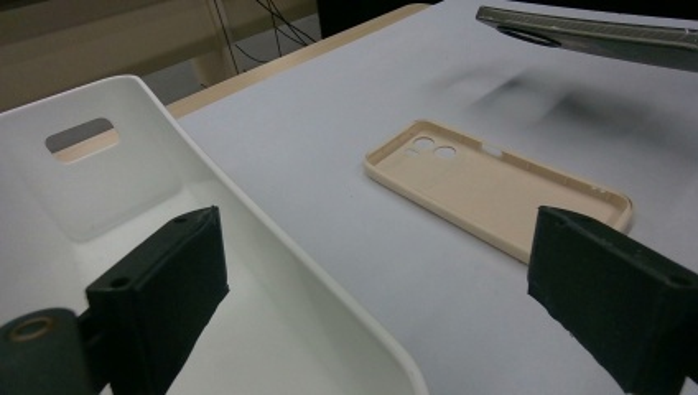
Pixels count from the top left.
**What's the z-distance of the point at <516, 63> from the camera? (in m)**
Its depth is about 0.394 m.

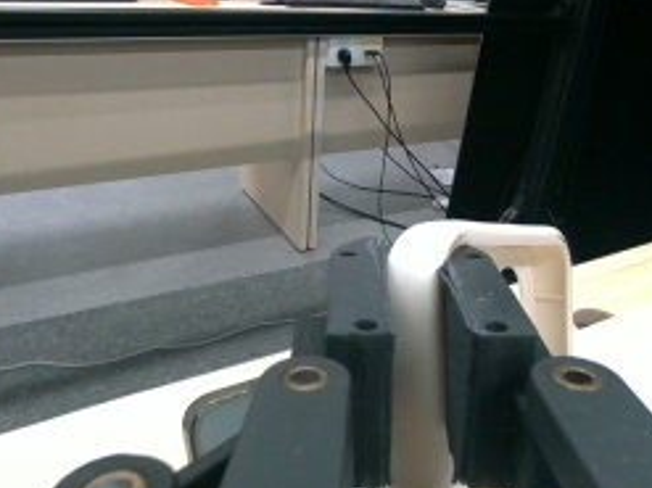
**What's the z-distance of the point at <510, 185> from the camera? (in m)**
Its depth is about 1.556 m.

